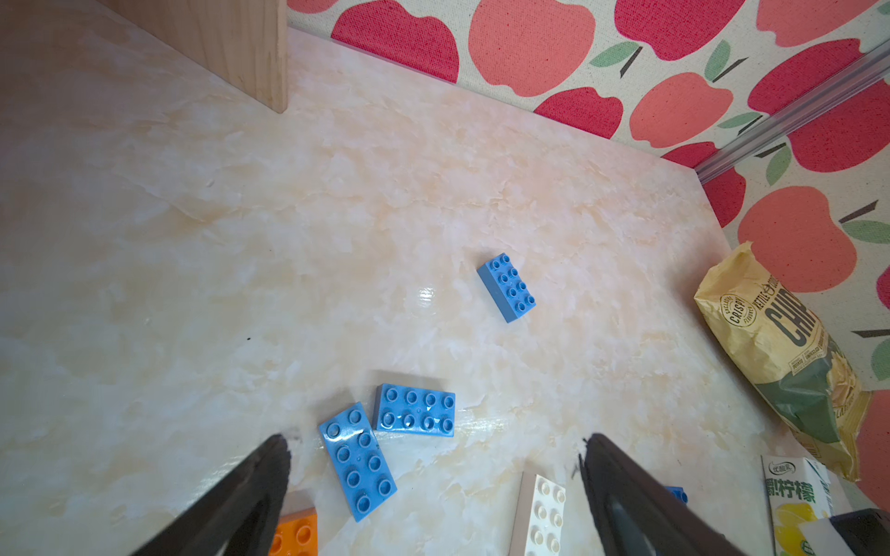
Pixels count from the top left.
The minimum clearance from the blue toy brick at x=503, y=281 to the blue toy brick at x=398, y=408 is 103 mm.
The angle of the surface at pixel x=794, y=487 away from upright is 1 degree.
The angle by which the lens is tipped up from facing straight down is 33 degrees.
